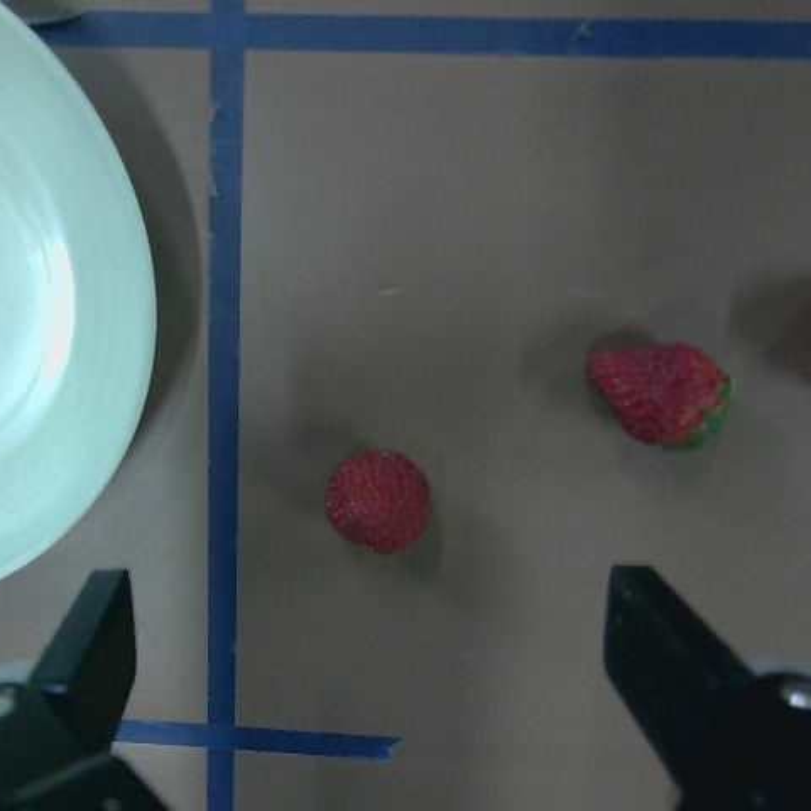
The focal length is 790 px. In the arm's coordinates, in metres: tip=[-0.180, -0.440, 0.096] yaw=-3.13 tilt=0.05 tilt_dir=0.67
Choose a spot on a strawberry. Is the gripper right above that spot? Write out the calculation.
Strawberry: pixel (666, 392)
Spot straight below the gripper: (364, 465)
Offset right in the image ≈ 0.082 m
Offset up in the image ≈ 0.026 m
Image right, in the arm's axes = (cos(yaw), sin(yaw)) = (cos(-3.13), sin(-3.13)) = (-1.000, -0.012)
Image up, in the arm's axes = (-sin(yaw), cos(yaw)) = (0.012, -1.000)
Move = offset right · image right + offset up · image up = 0.082 · (-1.000, -0.012) + 0.026 · (0.012, -1.000) = (-0.082, -0.027) m
New position = tip + move = (-0.180, -0.440) + (-0.082, -0.027) = (-0.262, -0.467) m
Distance to move = √((-0.082)² + (-0.027)²) = 0.086 m
Lined up (within 0.02 m)? 0.086 ≥ 0.02, so no
